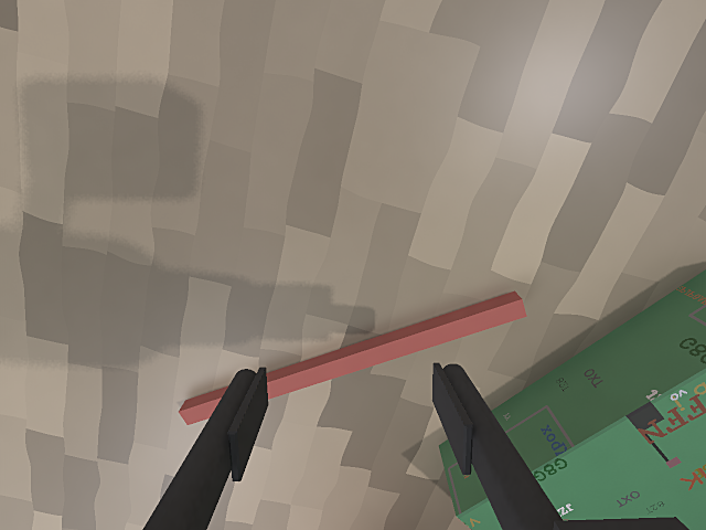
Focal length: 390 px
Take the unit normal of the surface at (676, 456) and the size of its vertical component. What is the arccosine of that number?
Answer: 0°
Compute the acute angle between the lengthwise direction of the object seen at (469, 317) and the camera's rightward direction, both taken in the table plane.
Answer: 21°
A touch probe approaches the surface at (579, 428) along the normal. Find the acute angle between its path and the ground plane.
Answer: 0°
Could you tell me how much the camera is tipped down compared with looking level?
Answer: 69°
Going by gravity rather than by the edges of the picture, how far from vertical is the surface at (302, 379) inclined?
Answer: 90°
